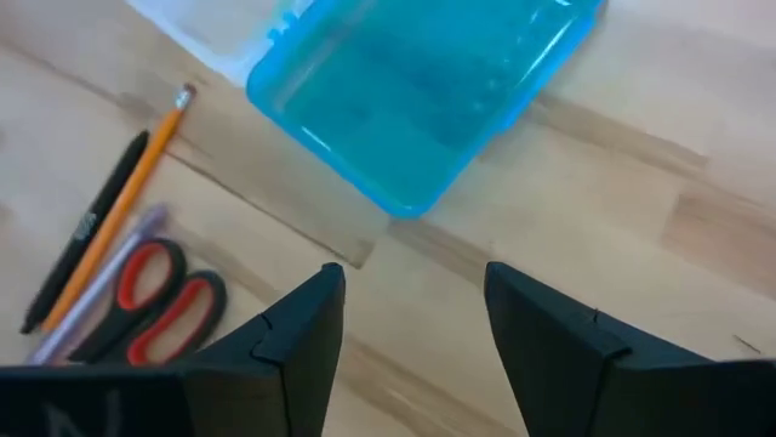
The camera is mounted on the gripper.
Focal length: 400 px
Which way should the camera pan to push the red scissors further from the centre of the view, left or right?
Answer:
right
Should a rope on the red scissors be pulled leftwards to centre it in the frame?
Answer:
no
